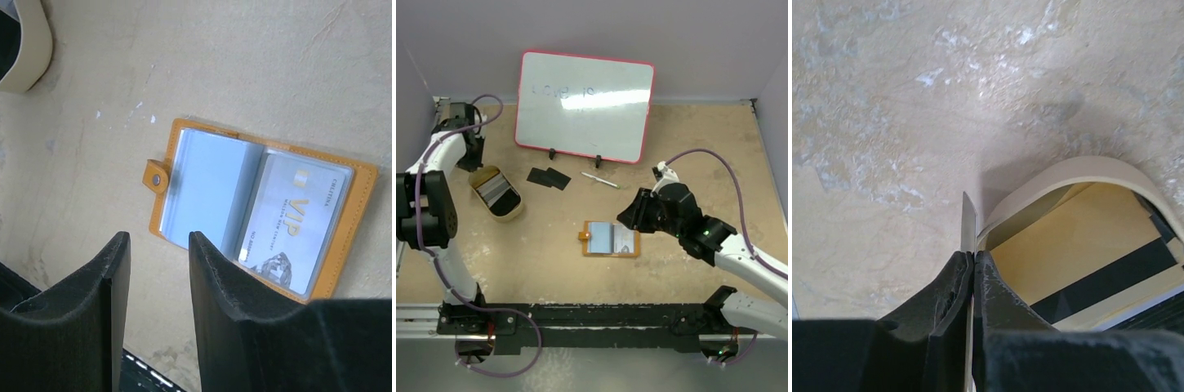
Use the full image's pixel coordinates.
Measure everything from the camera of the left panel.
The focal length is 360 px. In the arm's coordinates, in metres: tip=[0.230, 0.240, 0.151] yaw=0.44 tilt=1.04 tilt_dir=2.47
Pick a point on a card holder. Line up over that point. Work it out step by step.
Card holder: at (332, 270)
Going straight down, the gripper lands at: (268, 221)
Gap right in the image ≈ 0.044 m
Gap up in the image ≈ -0.029 m
Image right, in the arm's axes = (cos(yaw), sin(yaw)) = (cos(0.44), sin(0.44)) = (0.905, 0.426)
Image up, in the arm's axes = (-sin(yaw), cos(yaw)) = (-0.426, 0.905)
Move = gap right × image right + gap up × image up = 0.044 × (0.905, 0.426) + (-0.029) × (-0.426, 0.905) = (0.052, -0.008) m
New position = tip + move = (0.230, 0.240) + (0.052, -0.008) = (0.282, 0.232) m
Distance to move = √(0.052² + (-0.008)²) = 0.053 m
Lined up already (within 0.02 m)? 0.053 ≥ 0.02, so no
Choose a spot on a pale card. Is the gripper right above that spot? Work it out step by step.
Pale card: at (292, 225)
Going straight down, the gripper lands at: (268, 221)
Gap right in the image ≈ 0.018 m
Gap up in the image ≈ -0.001 m
Image right, in the arm's axes = (cos(yaw), sin(yaw)) = (cos(0.44), sin(0.44)) = (0.905, 0.426)
Image up, in the arm's axes = (-sin(yaw), cos(yaw)) = (-0.426, 0.905)
Move = gap right × image right + gap up × image up = 0.018 × (0.905, 0.426) + (-0.001) × (-0.426, 0.905) = (0.017, 0.007) m
New position = tip + move = (0.230, 0.240) + (0.017, 0.007) = (0.247, 0.247) m
Distance to move = √(0.017² + 0.007²) = 0.018 m
Lined up (within 0.02 m)? 0.018 < 0.02, so yes
